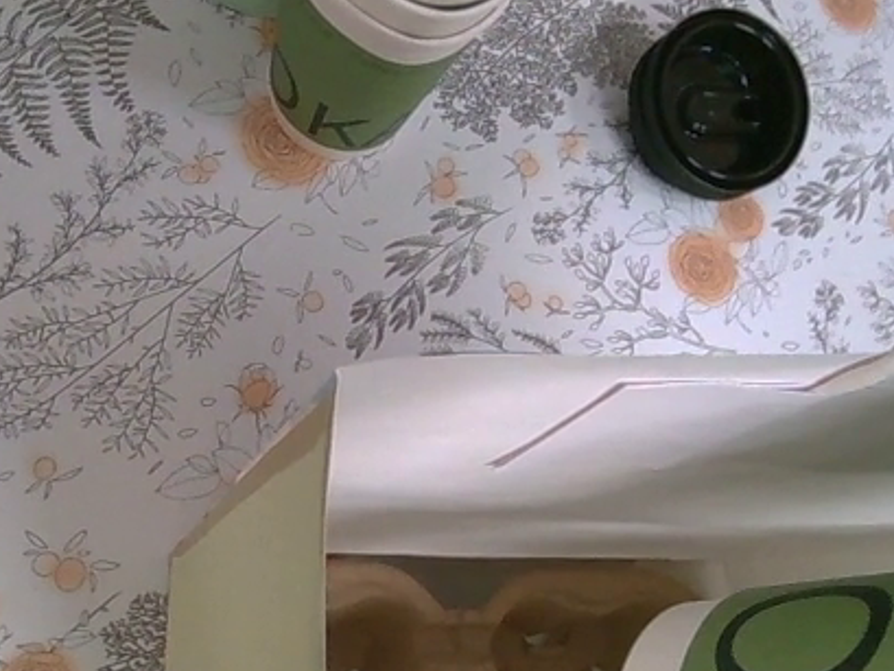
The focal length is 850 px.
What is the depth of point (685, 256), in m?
0.431
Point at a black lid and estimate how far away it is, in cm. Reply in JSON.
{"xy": [718, 95], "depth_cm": 42.8}
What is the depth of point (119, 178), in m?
0.366
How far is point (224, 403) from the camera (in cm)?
35.6
